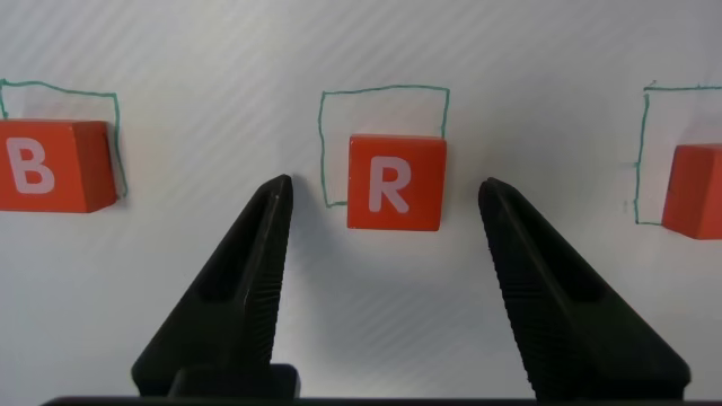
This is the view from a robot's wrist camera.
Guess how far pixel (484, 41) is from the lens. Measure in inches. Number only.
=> 4.5
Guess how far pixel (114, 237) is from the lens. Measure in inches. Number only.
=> 5.3
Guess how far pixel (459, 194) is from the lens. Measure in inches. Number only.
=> 5.0
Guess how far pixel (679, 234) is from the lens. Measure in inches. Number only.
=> 5.1
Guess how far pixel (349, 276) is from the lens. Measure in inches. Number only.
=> 5.3
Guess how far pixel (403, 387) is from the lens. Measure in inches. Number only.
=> 5.8
